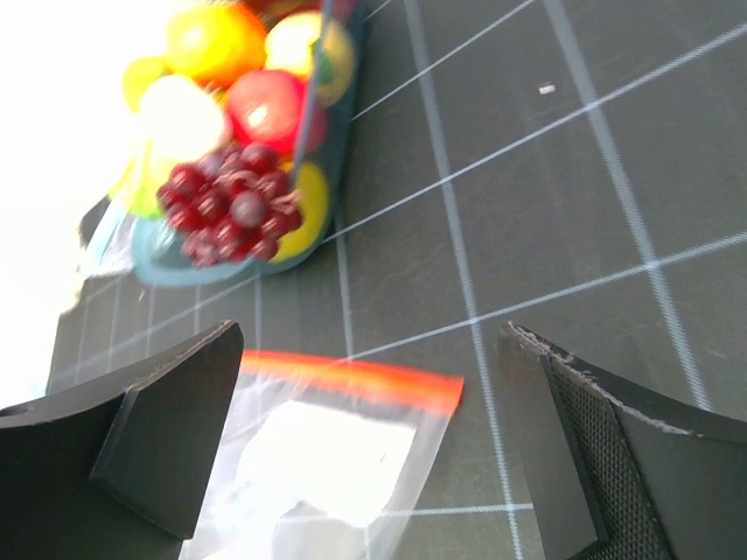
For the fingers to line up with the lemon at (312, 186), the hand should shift 4.6cm to the left.
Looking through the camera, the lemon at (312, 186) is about 34.7cm away.
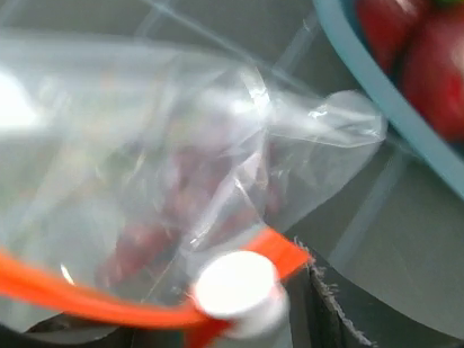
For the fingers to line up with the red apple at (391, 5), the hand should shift 9.2cm to the right.
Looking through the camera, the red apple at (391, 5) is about 27.2cm away.
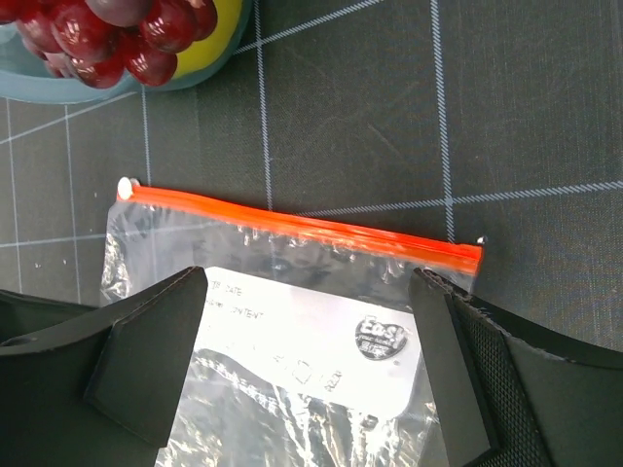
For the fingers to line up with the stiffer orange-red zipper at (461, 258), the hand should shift 7.2cm to the right.
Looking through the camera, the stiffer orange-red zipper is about 17.8cm away.
